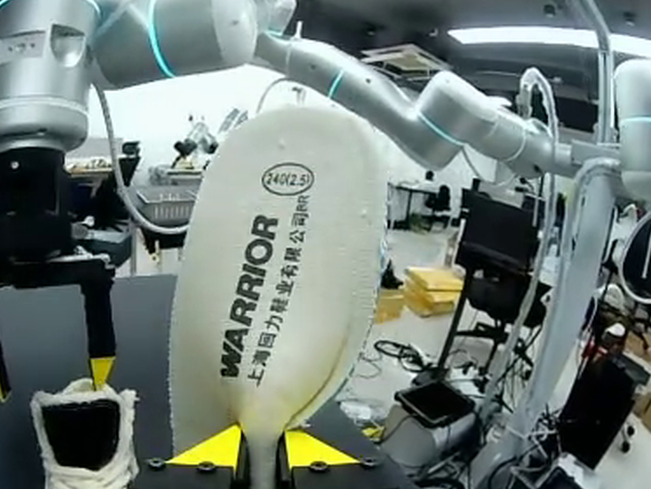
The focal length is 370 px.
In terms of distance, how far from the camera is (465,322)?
2490 millimetres

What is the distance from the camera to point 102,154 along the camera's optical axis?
151.34 inches

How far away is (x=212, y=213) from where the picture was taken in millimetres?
121

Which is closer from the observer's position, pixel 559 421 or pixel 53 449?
pixel 53 449

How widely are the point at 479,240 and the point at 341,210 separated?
1705 mm

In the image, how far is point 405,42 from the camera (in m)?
4.701

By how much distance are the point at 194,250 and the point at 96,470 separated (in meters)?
0.200

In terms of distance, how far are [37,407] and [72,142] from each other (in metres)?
0.203

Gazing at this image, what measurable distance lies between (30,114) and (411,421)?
118.2 centimetres

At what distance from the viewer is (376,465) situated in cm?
7.8

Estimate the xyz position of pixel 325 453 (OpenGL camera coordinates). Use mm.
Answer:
(2, -54, -86)

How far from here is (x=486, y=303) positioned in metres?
2.031

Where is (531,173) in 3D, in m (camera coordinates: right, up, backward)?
(0.535, 0.195, -0.838)

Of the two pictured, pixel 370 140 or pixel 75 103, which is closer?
pixel 370 140

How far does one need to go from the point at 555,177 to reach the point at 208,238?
1088mm

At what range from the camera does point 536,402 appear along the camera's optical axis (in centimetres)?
87.9

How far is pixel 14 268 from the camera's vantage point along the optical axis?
18.7cm

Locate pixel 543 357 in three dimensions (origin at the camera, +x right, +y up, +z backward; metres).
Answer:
(0.609, -0.276, -0.848)

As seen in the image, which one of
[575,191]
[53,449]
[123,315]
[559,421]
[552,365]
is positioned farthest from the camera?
[559,421]

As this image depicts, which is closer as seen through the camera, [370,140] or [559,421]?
[370,140]

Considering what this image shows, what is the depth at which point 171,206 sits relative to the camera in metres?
1.346

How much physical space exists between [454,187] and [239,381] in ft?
22.755

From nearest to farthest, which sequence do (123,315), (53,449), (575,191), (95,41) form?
(53,449)
(95,41)
(123,315)
(575,191)
